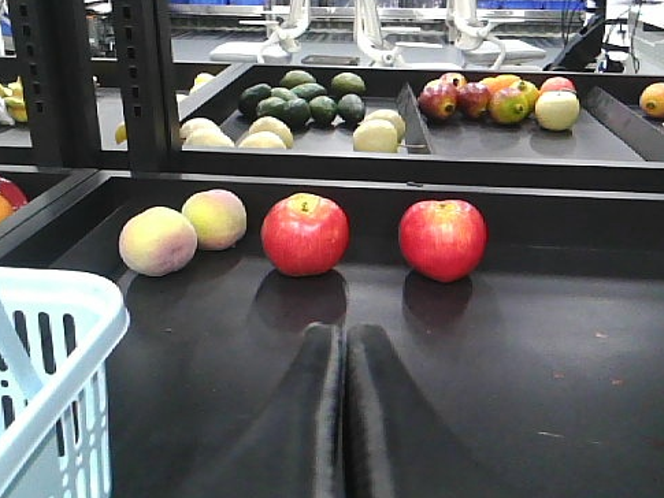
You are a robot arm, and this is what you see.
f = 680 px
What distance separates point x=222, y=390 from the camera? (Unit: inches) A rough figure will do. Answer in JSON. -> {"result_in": 23}
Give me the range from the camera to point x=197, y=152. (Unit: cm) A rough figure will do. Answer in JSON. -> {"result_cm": 96}
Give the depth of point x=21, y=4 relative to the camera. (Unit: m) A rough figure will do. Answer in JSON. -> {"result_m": 0.83}
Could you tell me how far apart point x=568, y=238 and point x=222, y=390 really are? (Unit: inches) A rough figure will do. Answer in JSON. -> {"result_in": 19}
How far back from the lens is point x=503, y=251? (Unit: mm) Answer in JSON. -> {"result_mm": 835}
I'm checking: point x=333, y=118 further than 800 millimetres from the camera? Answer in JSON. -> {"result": true}
